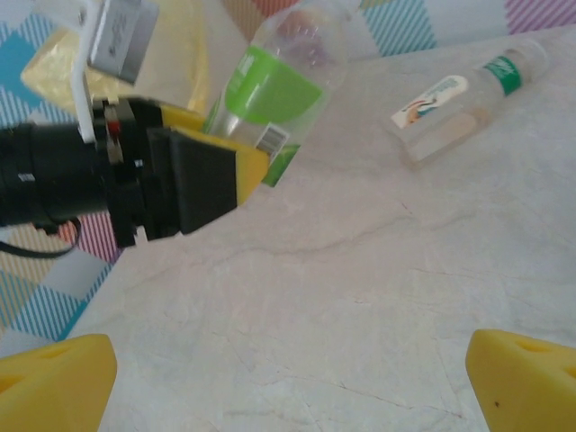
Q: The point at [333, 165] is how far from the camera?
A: 18.9 in
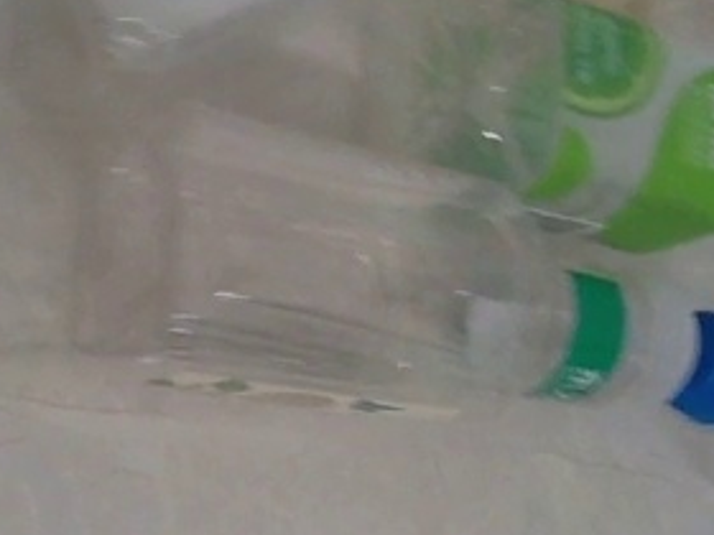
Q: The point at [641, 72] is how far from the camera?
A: 11.1 in
